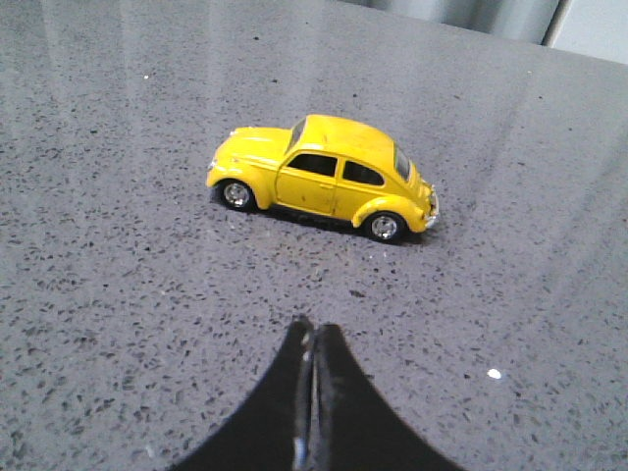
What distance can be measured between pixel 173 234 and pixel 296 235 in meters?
0.053

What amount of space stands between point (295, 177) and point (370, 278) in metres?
0.053

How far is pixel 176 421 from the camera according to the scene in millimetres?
139

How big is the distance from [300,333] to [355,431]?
36 mm

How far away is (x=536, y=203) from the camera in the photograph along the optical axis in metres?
0.273

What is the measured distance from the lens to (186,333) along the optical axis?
6.45 inches

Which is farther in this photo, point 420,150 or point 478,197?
point 420,150

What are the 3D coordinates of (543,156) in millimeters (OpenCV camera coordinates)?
(151, -46, 324)

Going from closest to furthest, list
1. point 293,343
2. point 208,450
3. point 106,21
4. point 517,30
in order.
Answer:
point 208,450
point 293,343
point 106,21
point 517,30

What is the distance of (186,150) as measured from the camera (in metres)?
0.257

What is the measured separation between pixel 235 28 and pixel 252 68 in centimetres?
8.9

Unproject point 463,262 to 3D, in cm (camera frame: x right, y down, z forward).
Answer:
(6.6, 1.7, 21.9)

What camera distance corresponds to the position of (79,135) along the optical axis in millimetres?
250

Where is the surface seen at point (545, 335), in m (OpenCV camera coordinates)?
(0.090, 0.043, 0.191)

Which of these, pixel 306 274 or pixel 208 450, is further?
pixel 306 274

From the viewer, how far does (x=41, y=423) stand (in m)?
0.132

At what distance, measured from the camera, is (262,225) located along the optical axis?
217 mm

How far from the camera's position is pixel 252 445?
6.6cm

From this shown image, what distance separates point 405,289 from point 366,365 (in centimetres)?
4.4

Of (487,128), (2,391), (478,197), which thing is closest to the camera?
(2,391)

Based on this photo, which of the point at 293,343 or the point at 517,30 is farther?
the point at 517,30

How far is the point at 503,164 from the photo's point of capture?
30.5 cm

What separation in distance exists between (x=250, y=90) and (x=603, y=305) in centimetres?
24.5
